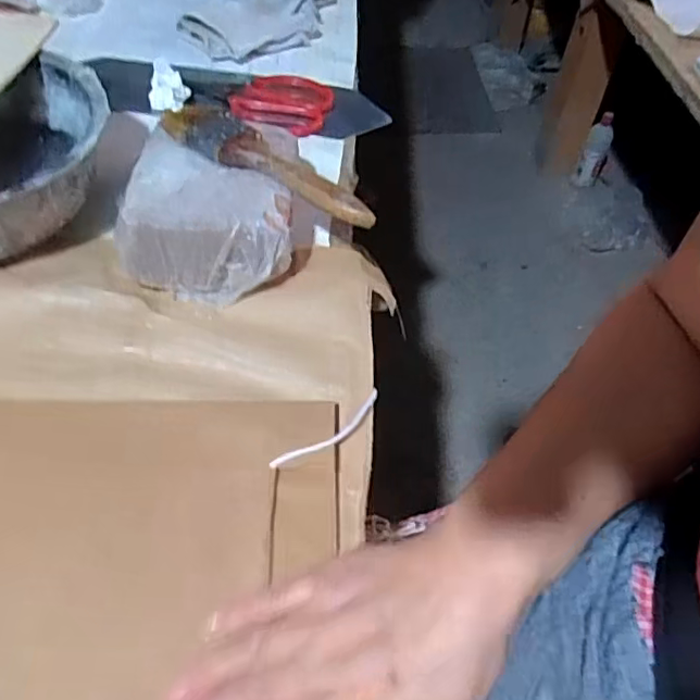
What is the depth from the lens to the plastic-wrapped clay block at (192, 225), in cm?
44.5
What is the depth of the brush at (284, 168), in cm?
43.6
